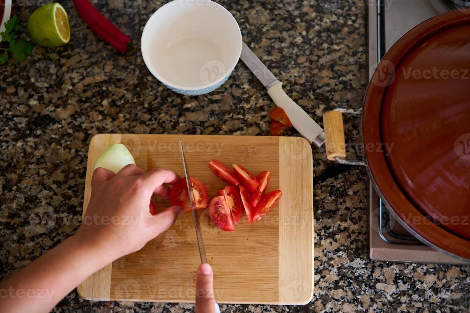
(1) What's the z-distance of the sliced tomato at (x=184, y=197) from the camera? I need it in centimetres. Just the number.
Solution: 63.7
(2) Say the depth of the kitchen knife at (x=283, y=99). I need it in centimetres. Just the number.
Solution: 70.0
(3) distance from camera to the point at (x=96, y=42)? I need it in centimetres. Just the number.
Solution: 75.6
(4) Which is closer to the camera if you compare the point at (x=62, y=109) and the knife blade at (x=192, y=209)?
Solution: knife blade at (x=192, y=209)
